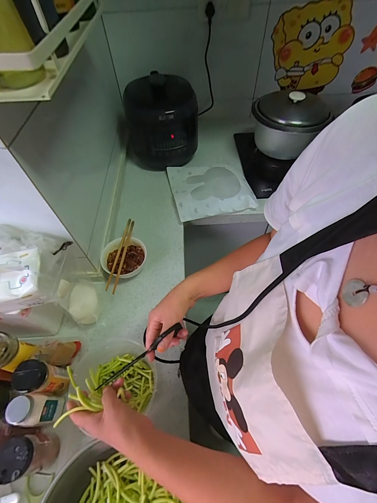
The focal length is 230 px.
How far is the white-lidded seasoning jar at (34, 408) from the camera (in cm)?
45.6
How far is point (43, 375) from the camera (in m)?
0.44
